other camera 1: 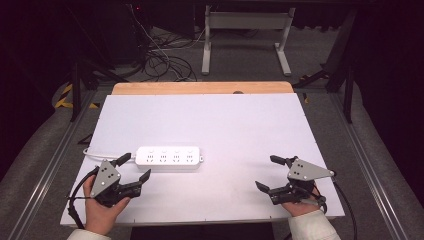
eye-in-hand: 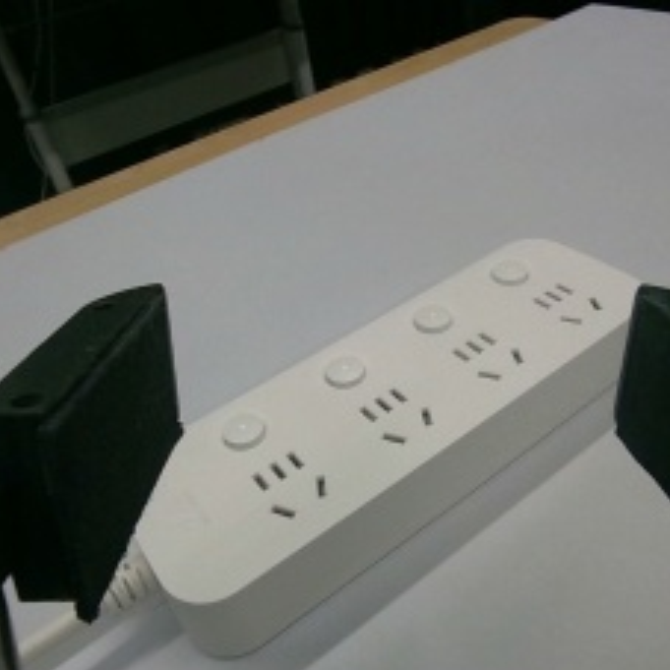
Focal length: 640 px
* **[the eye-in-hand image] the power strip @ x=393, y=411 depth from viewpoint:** 21.7 centimetres
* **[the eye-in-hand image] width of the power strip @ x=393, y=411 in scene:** 7.3 centimetres
